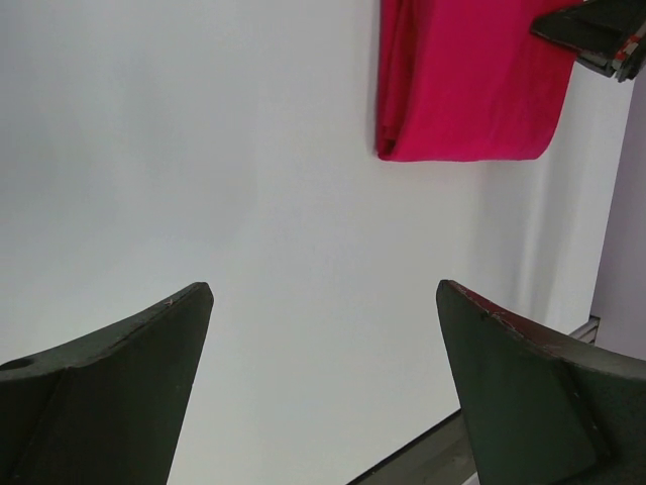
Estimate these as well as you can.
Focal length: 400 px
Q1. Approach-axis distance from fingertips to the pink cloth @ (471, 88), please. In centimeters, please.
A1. around 22.9cm

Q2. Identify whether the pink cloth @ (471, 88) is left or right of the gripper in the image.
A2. right

